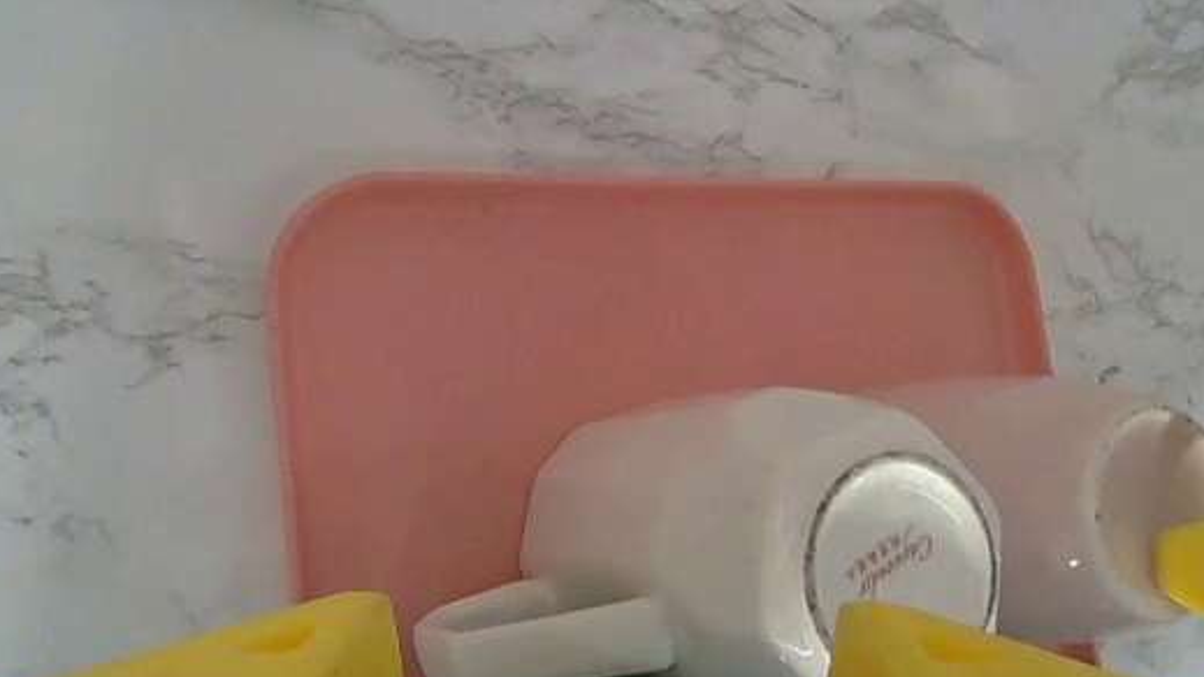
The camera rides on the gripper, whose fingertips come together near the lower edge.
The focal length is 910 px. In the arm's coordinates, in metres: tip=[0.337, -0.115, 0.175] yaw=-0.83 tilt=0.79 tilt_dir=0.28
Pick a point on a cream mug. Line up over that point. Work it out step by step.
Cream mug: pixel (701, 534)
Where the gripper would land: (369, 569)
Error right in the picture ~ 0.047 m
Error up in the picture ~ 0.011 m
Picture right, in the arm's axes = (cos(yaw), sin(yaw)) = (cos(-0.83), sin(-0.83)) = (0.675, -0.738)
Picture up, in the arm's axes = (-sin(yaw), cos(yaw)) = (0.738, 0.675)
Move = error right * picture right + error up * picture up = 0.047 * (0.675, -0.738) + 0.011 * (0.738, 0.675) = (0.040, -0.027) m
New position = tip + move = (0.337, -0.115) + (0.040, -0.027) = (0.377, -0.142) m
Length of the move = sqrt(0.040**2 + (-0.027)**2) = 0.048 m
Lined up before the move (within 0.02 m)? 0.048 >= 0.02, so no
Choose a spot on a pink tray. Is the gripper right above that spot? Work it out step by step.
Pink tray: pixel (465, 318)
Where the gripper would land: (369, 569)
Error right in the picture ~ 0.023 m
Error up in the picture ~ 0.070 m
Picture right, in the arm's axes = (cos(yaw), sin(yaw)) = (cos(-0.83), sin(-0.83)) = (0.675, -0.738)
Picture up, in the arm's axes = (-sin(yaw), cos(yaw)) = (0.738, 0.675)
Move = error right * picture right + error up * picture up = 0.023 * (0.675, -0.738) + 0.070 * (0.738, 0.675) = (0.067, 0.030) m
New position = tip + move = (0.337, -0.115) + (0.067, 0.030) = (0.404, -0.085) m
Length of the move = sqrt(0.067**2 + 0.030**2) = 0.073 m
Lined up (within 0.02 m)? 0.073 >= 0.02, so no
